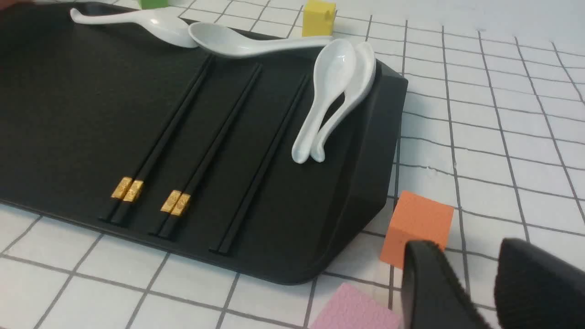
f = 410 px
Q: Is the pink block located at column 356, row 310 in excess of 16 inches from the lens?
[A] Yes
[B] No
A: B
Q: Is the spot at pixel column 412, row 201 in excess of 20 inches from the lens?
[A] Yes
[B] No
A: B
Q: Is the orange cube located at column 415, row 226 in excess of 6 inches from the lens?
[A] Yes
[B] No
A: A
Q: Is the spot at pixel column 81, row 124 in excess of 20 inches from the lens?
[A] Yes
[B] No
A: B
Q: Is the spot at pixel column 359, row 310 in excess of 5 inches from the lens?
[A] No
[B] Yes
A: B
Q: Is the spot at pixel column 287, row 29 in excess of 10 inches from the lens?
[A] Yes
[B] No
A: A
